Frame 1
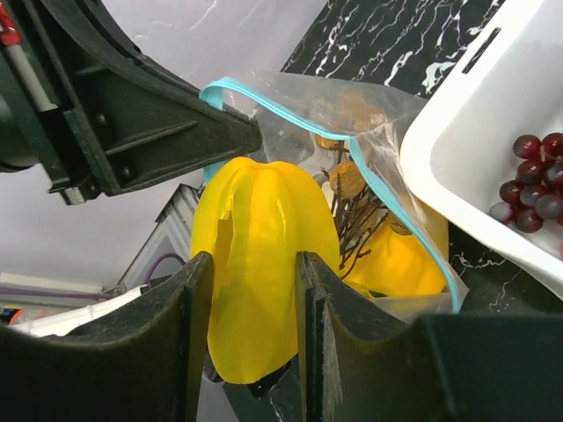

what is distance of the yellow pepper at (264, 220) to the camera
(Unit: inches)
5.4 inches

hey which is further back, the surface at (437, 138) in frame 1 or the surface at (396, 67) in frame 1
the surface at (396, 67) in frame 1

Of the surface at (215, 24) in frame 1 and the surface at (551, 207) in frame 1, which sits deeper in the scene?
the surface at (215, 24) in frame 1

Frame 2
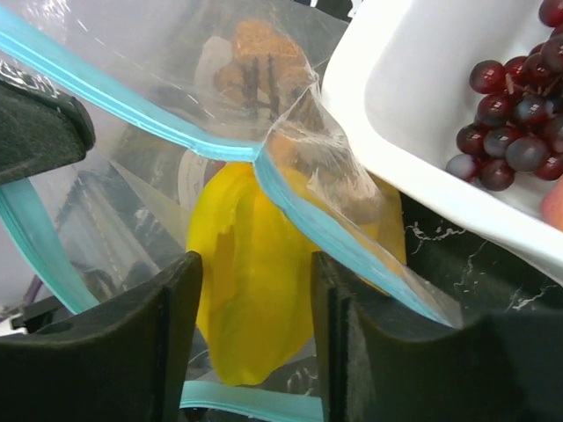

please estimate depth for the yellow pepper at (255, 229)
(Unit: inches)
5.5 inches

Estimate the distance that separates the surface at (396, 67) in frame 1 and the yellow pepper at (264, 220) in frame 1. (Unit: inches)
16.9 inches

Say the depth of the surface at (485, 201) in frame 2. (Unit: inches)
5.8 inches

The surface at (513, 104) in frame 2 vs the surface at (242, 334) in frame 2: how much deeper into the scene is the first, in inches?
3.3 inches

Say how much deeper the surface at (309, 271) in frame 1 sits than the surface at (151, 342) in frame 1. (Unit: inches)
2.0 inches

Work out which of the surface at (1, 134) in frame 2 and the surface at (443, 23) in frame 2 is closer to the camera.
the surface at (1, 134) in frame 2

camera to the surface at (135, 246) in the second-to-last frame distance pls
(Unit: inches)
29.8 inches

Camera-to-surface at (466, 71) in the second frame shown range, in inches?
9.6 inches

